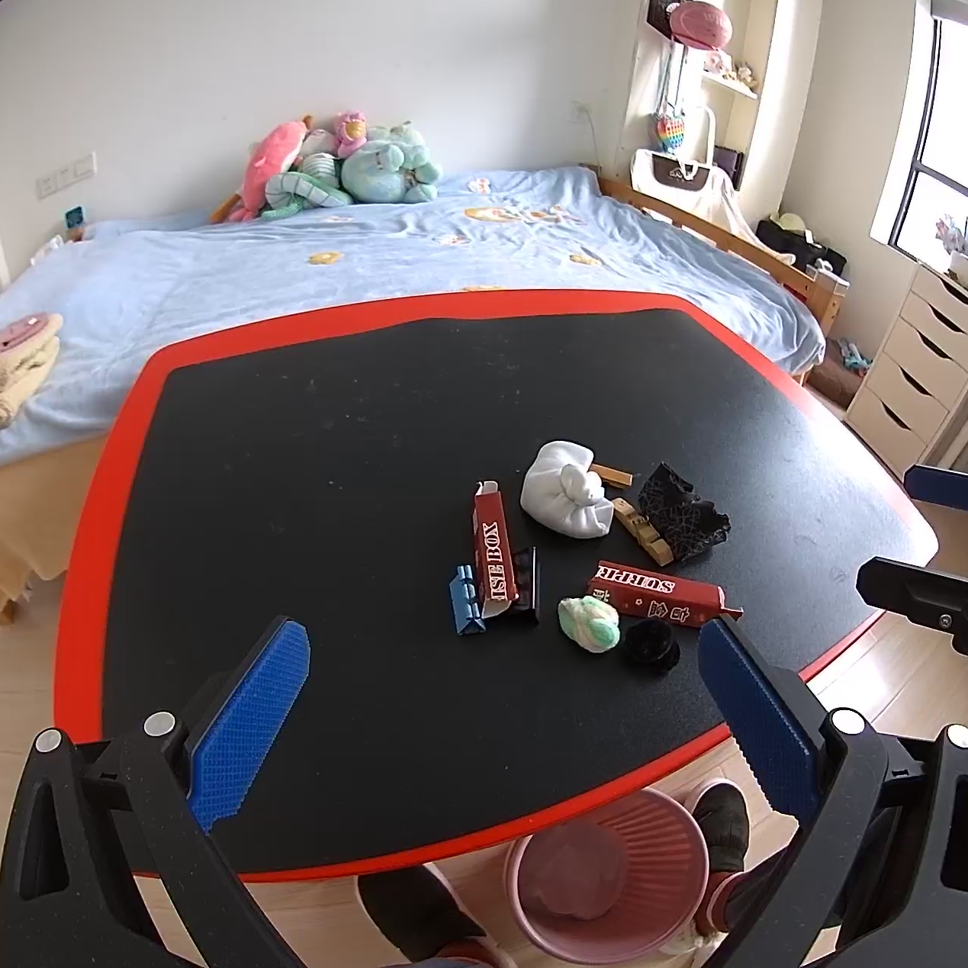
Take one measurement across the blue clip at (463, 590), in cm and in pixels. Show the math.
Real size ≈ 3.6 cm
Edges: (459, 566), (471, 633)
Size in pixels = √((471 - 459)² + (633 - 566)²) = 68 px
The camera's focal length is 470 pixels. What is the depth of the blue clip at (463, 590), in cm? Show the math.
Depth = focal length · real size / size in pixels = 470 · 3.6 / 68 = 24.9 cm
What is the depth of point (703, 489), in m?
0.338
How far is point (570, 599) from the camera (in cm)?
26.3
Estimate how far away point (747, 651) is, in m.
0.087
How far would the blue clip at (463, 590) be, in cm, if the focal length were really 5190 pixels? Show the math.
Depth = focal length · real size / size in pixels = 5190 · 3.6 / 68 = 274.8 cm
